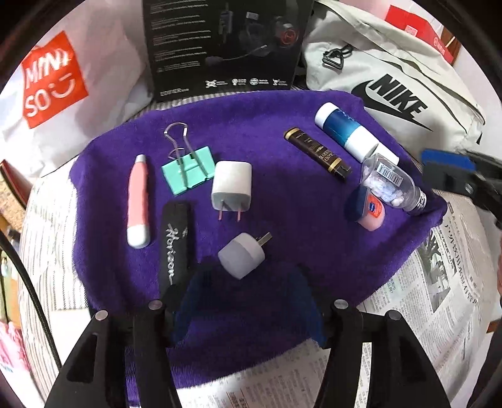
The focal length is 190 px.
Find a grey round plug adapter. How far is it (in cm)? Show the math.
Pixel: (242, 255)
Opposite edges: (235, 237), (259, 264)
Size in the image = √((259 - 235)² + (264 - 237)²) = 36 px
Physical size ≈ 2.2 cm
Distance = focal length · physical size / size in the image = 190 · 2.2 / 36 = 11.6 cm
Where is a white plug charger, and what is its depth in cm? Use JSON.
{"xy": [231, 186], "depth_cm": 12.6}
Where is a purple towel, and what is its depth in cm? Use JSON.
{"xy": [267, 131], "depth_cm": 19.1}
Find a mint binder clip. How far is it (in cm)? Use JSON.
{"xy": [188, 171], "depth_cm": 14.5}
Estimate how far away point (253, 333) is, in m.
0.11
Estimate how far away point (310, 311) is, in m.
0.08
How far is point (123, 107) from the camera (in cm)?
17.2
